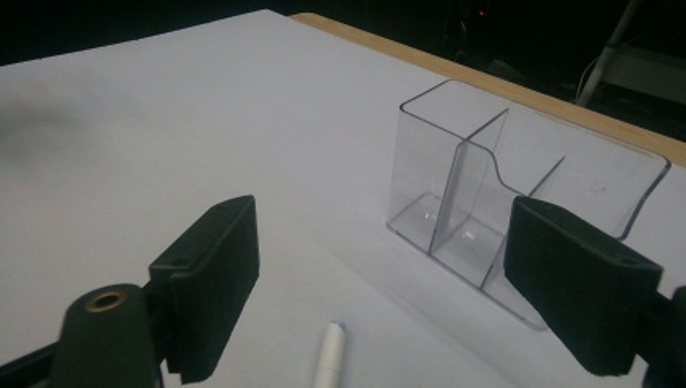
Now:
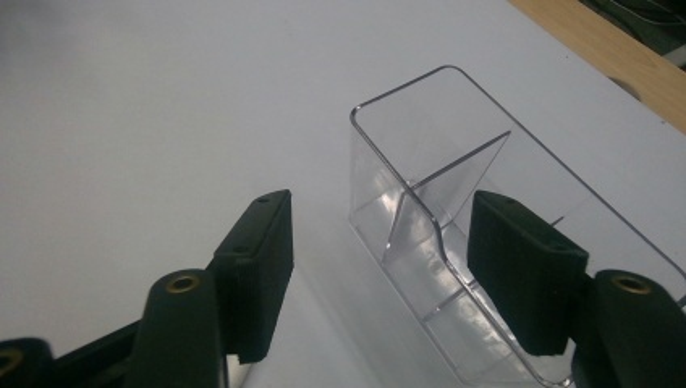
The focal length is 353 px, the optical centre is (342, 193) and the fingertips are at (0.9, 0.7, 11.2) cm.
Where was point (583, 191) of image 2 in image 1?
[578, 129]
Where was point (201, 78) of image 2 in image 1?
[220, 147]
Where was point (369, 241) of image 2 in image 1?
[412, 239]
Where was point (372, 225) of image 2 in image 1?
[414, 225]
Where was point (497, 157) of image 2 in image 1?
[505, 124]
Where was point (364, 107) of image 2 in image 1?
[408, 103]
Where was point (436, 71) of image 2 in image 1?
[444, 82]
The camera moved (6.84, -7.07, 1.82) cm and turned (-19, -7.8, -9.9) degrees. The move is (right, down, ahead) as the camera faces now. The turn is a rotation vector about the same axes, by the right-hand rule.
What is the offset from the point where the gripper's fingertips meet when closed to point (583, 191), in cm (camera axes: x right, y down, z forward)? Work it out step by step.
Same point in image 1: (578, 129)
Lens distortion: small
Corrected for the turn = (578, 129) rotated by (19, 7.8, 9.9) degrees = (710, 39)
Parallax in y = 39 - 191 = -152 px
Pixels from centre = 39 - 193 = -154 px
Depth = (focal length × move down - pixels from centre × move ahead) / parallax = (353 × (-7.07) - (-154) × 1.82) / (-152) = (-2495.71 - (-280.28)) / (-152) = -2215.43 / (-152) = 14.6 cm
Right of the camera = (x - centre x) × depth / focal length = (583 - 342) × 14.6 / 353 = 10.0 cm
Down from the camera = (y - centre y) × depth / focal length = (191 - 193) × 14.6 / 353 = -0.1 cm
From the fingertips = (right, down, depth) - fingertips = (10.0, -0.1, 14.6) - (0.9, 0.7, 11.2) = (9.1, -0.8, 3.4) cm
Between the fingers? no
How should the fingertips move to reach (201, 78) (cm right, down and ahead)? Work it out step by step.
Same point in image 1: (220, 147)
Lens distortion: small
Corrected for the turn = (220, 147) rotated by (19, 7.8, 9.9) degrees = (282, 4)
Parallax in x = 282 - 201 = 81 px
Pixels from centre = 282 - 342 = -60 px
Depth = (focal length × move right - pixels from centre × move ahead) / parallax = (353 × 6.84 - (-60) × 1.82) / 81 = (2414.52 - (-109.2)) / 81 = 2523.72 / 81 = 31.2 cm
Right of the camera = (x - centre x) × depth / focal length = (201 - 342) × 31.2 / 353 = -12.5 cm
Down from the camera = (y - centre y) × depth / focal length = (78 - 193) × 31.2 / 353 = -10.2 cm
From the fingertips = (right, down, depth) - fingertips = (-12.5, -10.2, 31.2) - (0.9, 0.7, 11.2) = (-13.4, -10.9, 20.0) cm
Between the fingers? no
